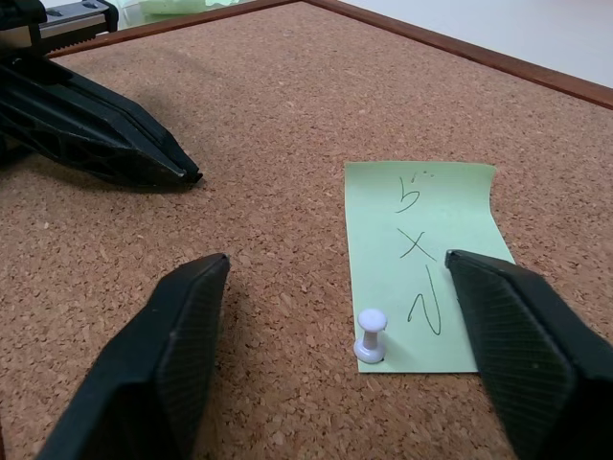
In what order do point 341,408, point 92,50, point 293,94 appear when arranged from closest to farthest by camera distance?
point 341,408, point 293,94, point 92,50

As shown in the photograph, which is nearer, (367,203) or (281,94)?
(367,203)

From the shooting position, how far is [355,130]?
16.8 centimetres

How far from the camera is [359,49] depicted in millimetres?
238

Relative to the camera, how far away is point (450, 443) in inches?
3.11

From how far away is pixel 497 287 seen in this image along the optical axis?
80 millimetres

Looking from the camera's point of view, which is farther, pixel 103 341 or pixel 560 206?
pixel 560 206

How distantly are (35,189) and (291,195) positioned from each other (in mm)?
99

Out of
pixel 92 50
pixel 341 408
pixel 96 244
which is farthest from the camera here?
pixel 92 50

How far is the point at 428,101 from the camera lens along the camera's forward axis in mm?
187

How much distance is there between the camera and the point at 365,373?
90 millimetres

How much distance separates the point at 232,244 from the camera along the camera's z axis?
0.396 ft

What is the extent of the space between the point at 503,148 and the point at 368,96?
7.0 centimetres

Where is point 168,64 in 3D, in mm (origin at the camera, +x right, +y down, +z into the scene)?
(-81, -100, 227)

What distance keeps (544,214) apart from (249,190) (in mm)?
104

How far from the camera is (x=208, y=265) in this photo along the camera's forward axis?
0.303ft

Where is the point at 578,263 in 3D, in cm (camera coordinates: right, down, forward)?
(8.4, 1.0, 11.3)

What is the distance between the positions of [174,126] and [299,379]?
0.133 meters

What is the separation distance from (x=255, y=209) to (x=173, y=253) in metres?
0.031

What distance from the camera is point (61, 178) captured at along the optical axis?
14.8cm

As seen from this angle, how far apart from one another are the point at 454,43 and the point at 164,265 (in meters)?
0.226

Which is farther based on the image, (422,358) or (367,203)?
(367,203)

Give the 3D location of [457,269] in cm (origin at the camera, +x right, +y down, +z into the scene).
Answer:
(4.2, 1.1, 10.1)
